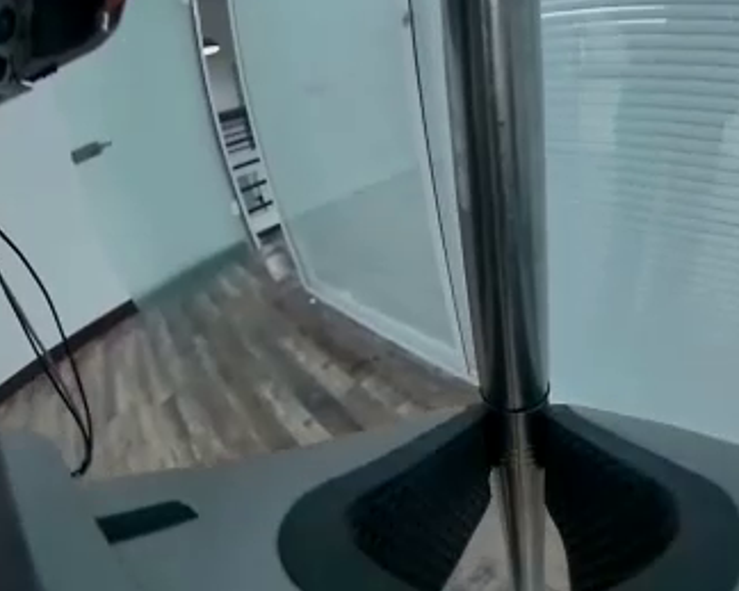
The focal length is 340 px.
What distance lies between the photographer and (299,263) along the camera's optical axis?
1.691m

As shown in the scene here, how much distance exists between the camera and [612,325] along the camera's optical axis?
1.804 ft

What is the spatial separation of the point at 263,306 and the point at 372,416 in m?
0.909

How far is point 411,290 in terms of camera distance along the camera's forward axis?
1042 mm

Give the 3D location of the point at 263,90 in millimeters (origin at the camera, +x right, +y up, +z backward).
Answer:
(-436, 716, -1196)

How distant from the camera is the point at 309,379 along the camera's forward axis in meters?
1.266

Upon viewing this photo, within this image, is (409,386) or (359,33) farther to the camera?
(409,386)

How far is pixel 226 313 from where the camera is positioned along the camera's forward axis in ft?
5.881

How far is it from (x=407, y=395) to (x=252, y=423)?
1.691 ft

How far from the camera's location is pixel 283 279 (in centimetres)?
193.1

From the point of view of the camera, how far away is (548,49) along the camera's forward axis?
383 millimetres

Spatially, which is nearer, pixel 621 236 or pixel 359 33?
pixel 621 236

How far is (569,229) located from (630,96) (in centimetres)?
25.5

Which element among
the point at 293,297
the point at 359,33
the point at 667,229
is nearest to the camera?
the point at 667,229

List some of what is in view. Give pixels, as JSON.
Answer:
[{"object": "silver metal pole", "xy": [480, 35]}]

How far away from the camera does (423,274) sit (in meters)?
0.949

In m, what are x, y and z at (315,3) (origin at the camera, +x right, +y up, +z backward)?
(-0.204, 0.731, -0.754)

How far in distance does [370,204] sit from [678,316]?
0.807 meters
